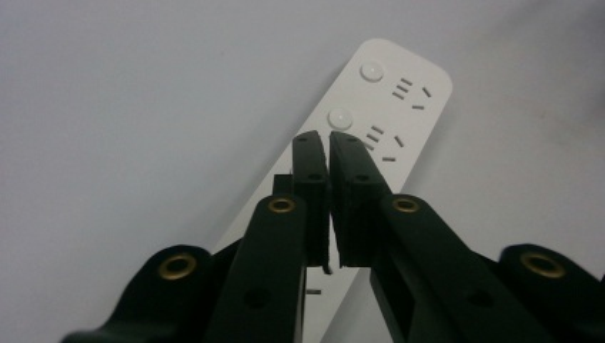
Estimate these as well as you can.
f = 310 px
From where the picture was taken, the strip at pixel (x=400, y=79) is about 20.3 centimetres away.
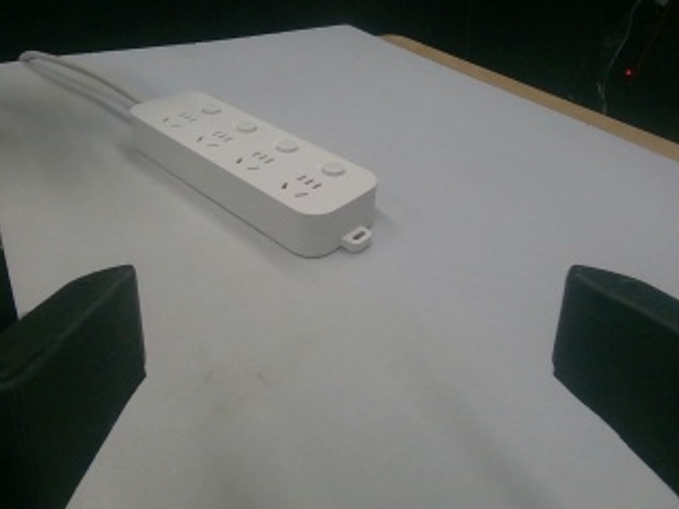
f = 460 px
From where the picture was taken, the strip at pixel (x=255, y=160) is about 29.6 centimetres away.
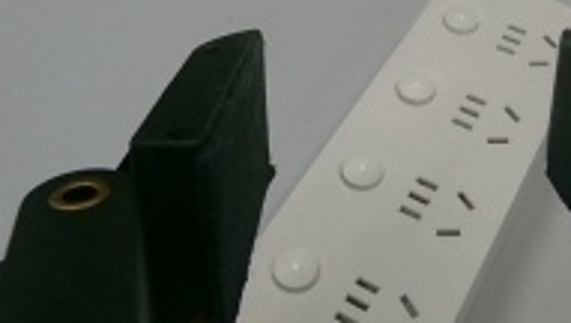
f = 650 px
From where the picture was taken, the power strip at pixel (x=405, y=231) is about 21.7 centimetres away.
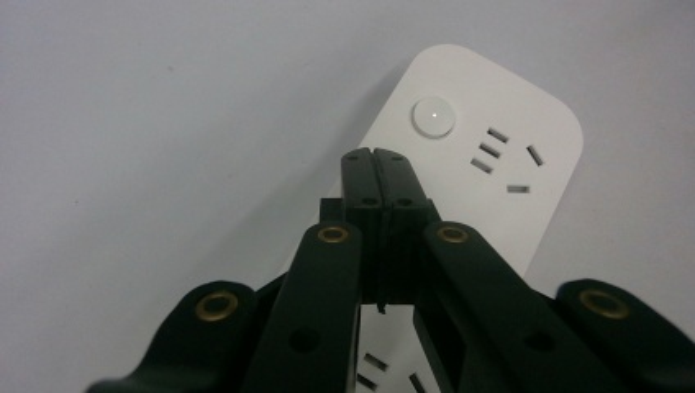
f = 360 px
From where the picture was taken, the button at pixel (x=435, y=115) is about 12.3 centimetres away.
